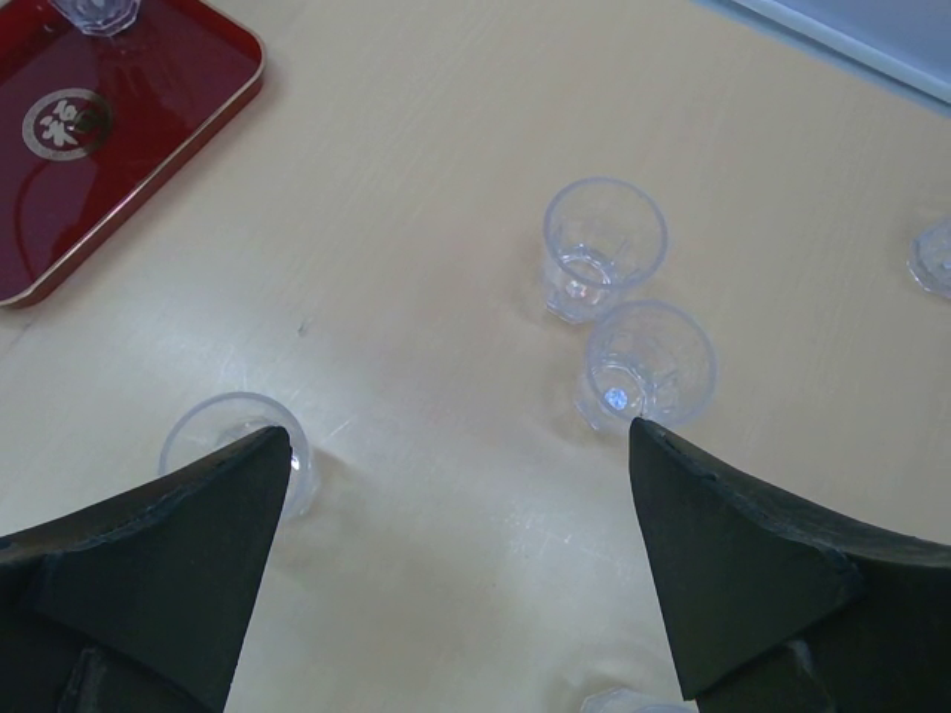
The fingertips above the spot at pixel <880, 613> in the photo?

Yes.

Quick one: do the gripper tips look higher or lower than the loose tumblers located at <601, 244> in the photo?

In the photo, the gripper tips appear lower than the loose tumblers located at <601, 244>.

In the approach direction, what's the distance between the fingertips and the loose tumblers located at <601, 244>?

Roughly 21.4 centimetres.

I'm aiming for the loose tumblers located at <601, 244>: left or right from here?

I'd say right.

